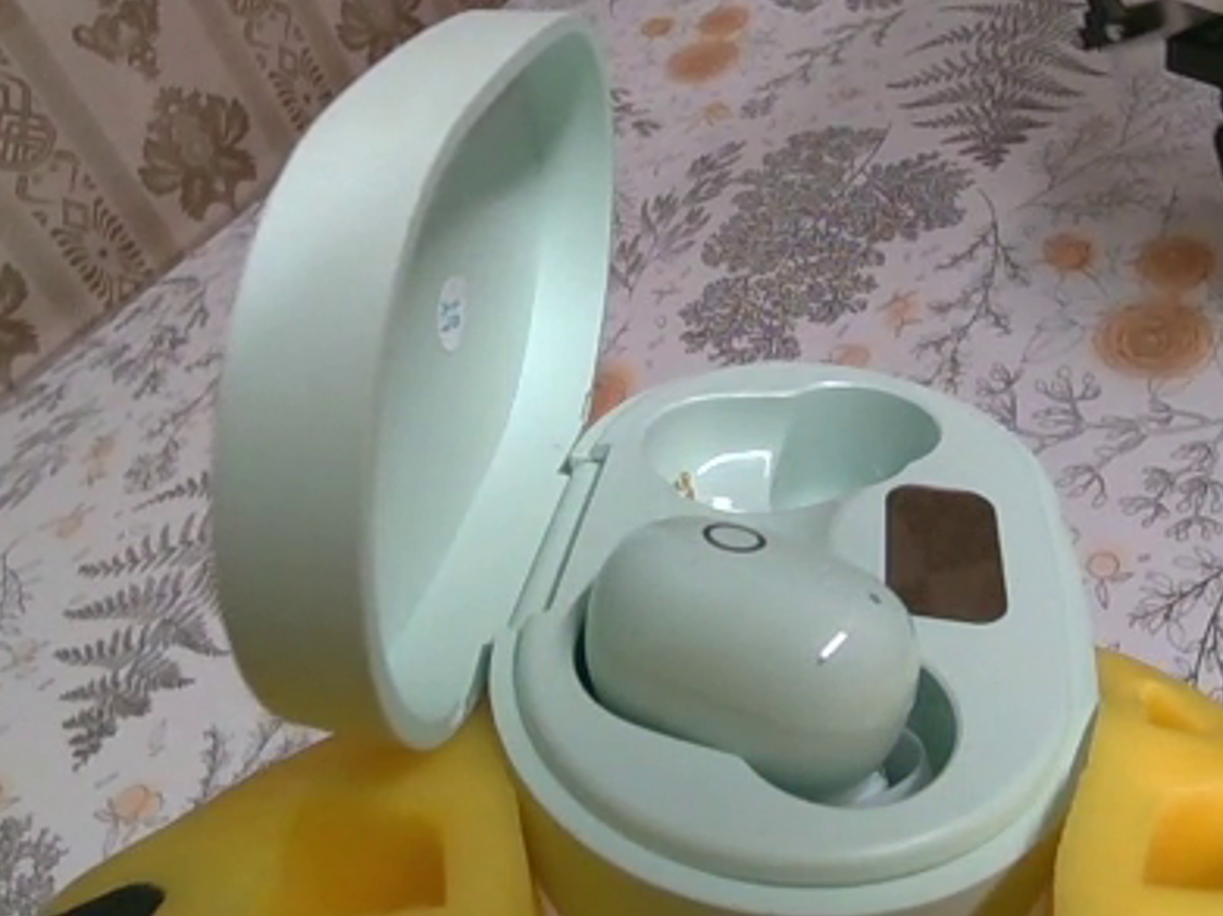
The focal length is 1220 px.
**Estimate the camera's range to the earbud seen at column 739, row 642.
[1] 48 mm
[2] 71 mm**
2

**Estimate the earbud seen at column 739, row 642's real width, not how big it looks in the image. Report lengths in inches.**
0.5 in.

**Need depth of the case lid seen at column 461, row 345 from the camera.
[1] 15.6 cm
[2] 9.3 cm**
2

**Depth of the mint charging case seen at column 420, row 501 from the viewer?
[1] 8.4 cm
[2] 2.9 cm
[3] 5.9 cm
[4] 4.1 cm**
1

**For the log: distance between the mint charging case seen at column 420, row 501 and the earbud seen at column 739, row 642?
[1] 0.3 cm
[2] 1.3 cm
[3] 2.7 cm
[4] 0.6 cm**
3

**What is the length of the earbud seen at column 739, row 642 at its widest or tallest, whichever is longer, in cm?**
2.0 cm.

